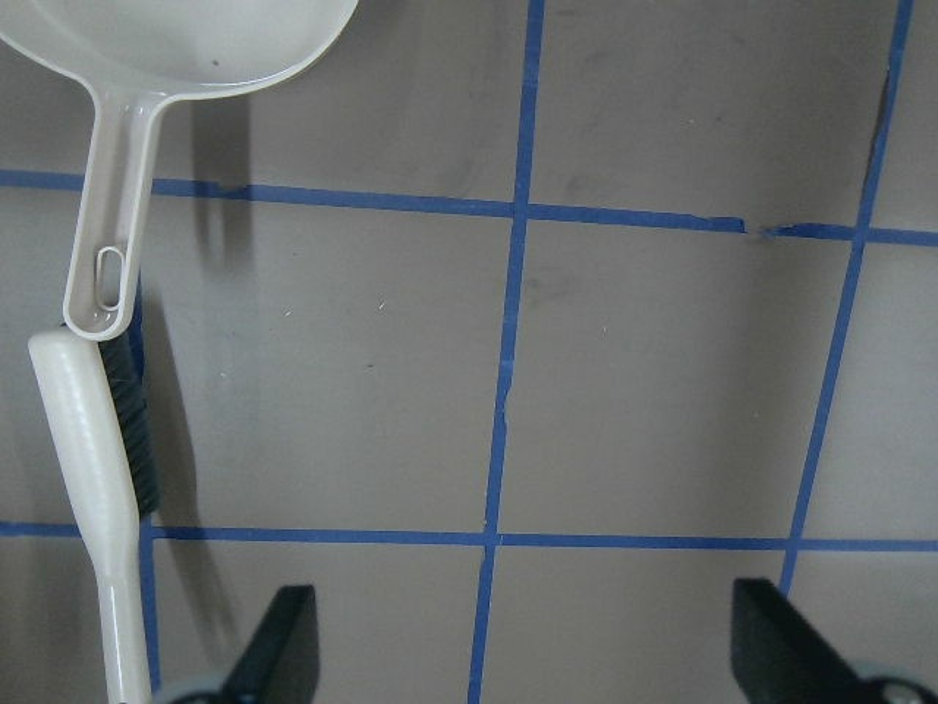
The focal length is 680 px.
The camera sees the dustpan handle near x=119, y=176 at a depth of 35.0 centimetres.
In the left-right direction, the brush near x=90, y=385 is displaced from the claw by 23.2 centimetres left.
The camera sees the brush near x=90, y=385 at a depth of 38.8 centimetres.
